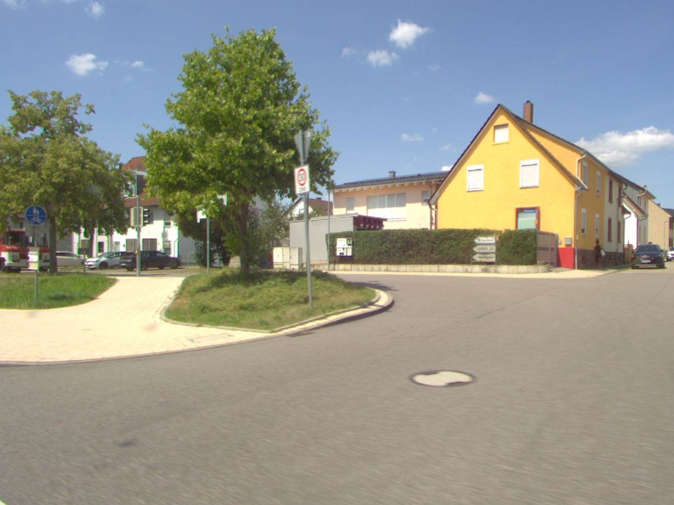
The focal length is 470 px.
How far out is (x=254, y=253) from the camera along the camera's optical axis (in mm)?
15432

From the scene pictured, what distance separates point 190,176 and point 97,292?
243 inches

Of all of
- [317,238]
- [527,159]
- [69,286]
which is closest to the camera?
[69,286]

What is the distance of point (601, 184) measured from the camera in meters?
30.1

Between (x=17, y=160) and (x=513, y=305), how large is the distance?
2488 cm

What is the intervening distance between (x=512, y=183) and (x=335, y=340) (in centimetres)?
2283

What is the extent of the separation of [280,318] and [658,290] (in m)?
12.4

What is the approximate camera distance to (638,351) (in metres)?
6.16

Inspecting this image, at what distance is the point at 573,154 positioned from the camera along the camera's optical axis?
2621 cm

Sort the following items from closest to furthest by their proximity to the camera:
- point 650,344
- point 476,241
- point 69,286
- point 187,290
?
1. point 650,344
2. point 187,290
3. point 69,286
4. point 476,241

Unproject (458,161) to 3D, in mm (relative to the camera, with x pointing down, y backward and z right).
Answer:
(-5707, -29729, 7930)

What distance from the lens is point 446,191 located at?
30565 millimetres

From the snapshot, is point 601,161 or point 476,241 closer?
point 476,241

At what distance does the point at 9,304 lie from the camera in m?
15.6

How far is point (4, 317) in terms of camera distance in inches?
505

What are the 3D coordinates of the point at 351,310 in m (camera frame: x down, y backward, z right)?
(1.28, -10.79, 0.35)

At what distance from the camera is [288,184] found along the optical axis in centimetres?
1446

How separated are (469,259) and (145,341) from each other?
18.8m

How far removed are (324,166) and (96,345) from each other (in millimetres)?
8979

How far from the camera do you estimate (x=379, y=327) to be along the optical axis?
923 cm

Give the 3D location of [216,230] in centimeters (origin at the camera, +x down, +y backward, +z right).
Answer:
(-141, -3251, -802)

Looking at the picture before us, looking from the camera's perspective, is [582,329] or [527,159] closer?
[582,329]

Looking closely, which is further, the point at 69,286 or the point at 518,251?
the point at 518,251
